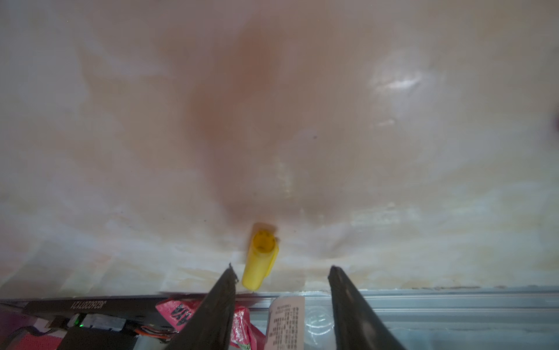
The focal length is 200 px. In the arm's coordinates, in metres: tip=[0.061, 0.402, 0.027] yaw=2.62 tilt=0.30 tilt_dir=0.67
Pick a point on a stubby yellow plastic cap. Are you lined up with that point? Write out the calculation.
Stubby yellow plastic cap: pixel (260, 263)
Where the gripper would land: (282, 253)
Gap right in the image ≈ -0.010 m
Gap up in the image ≈ 0.007 m, ignoring height (the point only appears below the landing spot because of the viewpoint)
Image right, in the arm's axes = (cos(yaw), sin(yaw)) = (cos(2.62), sin(2.62)) = (-0.867, 0.498)
Image up, in the arm's axes = (-sin(yaw), cos(yaw)) = (-0.498, -0.867)
Move = gap right * image right + gap up * image up = -0.010 * (-0.867, 0.498) + 0.007 * (-0.498, -0.867) = (0.005, -0.011) m
Goal = tip + move = (0.061, 0.402) + (0.005, -0.011) = (0.066, 0.391) m
Length of the move = sqrt(0.005^2 + (-0.011)^2) = 0.012 m
Lined up (within 0.02 m)? 0.012 < 0.02, so yes
